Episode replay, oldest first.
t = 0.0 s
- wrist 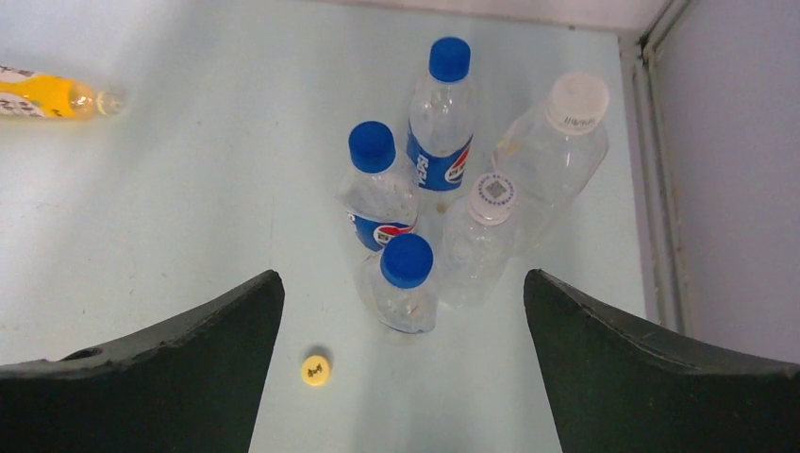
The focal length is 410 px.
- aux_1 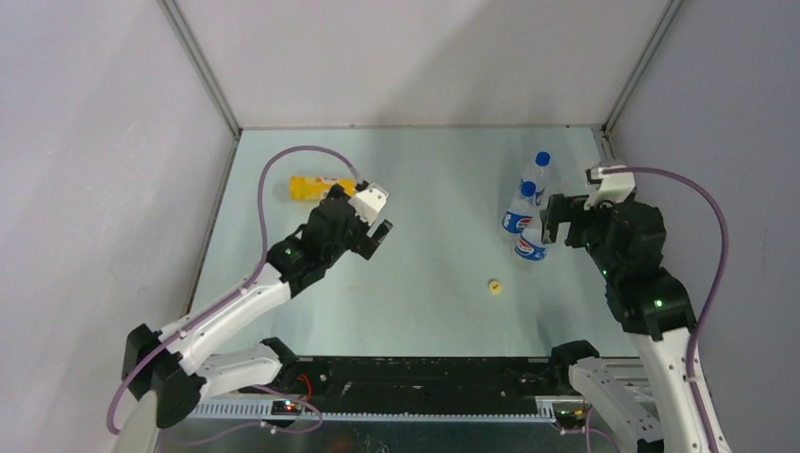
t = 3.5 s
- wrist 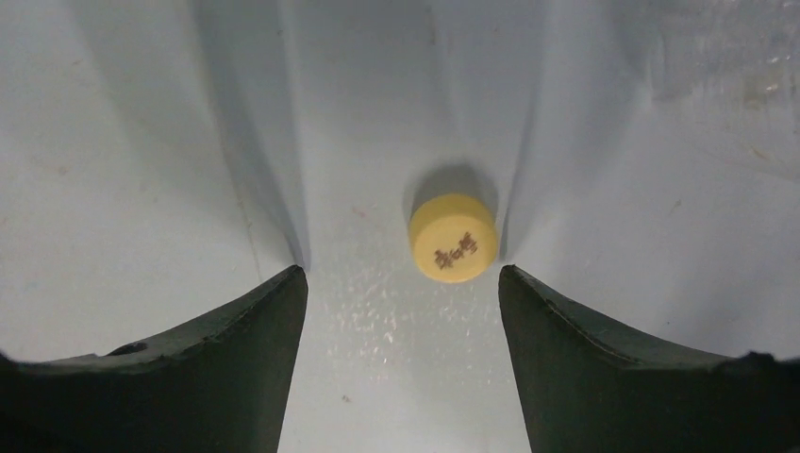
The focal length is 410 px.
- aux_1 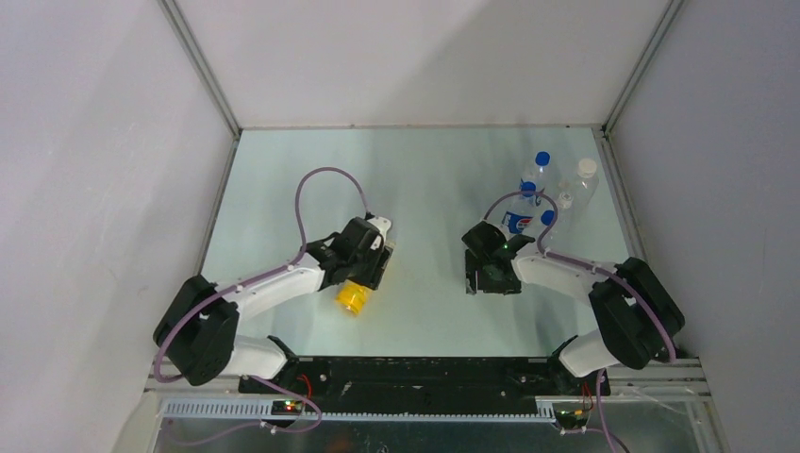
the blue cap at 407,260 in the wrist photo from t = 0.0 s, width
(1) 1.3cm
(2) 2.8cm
2
